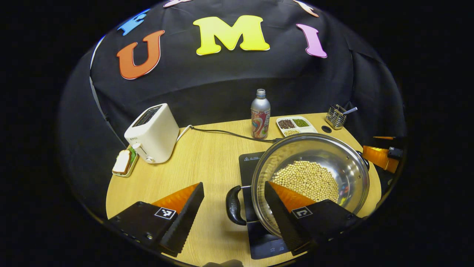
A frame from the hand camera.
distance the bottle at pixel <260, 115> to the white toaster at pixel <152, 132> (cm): 34
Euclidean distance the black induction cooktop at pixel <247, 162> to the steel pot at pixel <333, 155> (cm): 22
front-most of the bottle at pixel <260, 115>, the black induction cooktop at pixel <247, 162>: black induction cooktop
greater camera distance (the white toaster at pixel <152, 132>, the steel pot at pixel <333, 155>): white toaster
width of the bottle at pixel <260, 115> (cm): 6
